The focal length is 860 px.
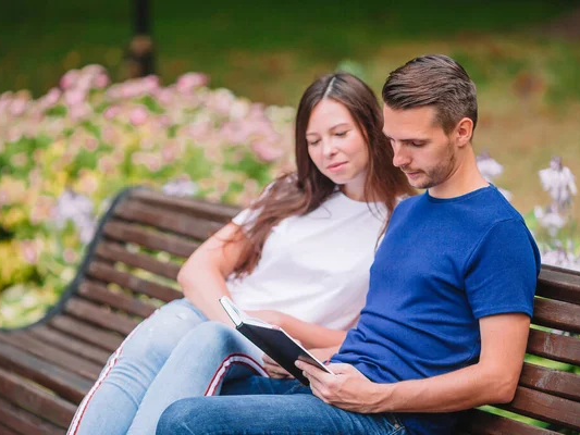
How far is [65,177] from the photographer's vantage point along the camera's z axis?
5084 mm

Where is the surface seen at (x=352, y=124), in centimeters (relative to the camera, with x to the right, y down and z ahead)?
(20, -30, 276)

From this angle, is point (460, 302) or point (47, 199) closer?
point (460, 302)

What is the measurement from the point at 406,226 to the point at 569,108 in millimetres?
7529

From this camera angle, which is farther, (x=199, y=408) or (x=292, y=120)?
(x=292, y=120)

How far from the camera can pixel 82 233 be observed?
4.58 m

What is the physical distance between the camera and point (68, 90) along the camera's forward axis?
557cm

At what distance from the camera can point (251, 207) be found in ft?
9.96

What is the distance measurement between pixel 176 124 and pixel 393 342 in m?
3.58

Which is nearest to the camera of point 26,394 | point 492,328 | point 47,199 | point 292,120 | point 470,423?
point 492,328

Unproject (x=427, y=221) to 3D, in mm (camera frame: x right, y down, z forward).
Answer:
(363, 10, 2264)

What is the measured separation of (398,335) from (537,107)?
7.76 m

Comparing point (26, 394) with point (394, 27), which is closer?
point (26, 394)

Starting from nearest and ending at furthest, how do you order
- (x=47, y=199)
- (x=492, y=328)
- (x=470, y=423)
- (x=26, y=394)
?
(x=492, y=328), (x=470, y=423), (x=26, y=394), (x=47, y=199)

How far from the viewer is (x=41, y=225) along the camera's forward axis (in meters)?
4.96

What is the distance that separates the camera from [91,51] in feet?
43.0

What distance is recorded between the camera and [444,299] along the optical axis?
85.4 inches

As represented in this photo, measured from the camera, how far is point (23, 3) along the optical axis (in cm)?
1594

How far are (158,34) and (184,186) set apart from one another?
385 inches

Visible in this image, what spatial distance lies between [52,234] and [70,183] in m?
0.50

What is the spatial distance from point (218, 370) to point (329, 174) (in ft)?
2.41

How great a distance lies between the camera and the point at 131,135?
5215 mm

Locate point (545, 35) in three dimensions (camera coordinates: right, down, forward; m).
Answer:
(3.39, -2.42, 11.34)
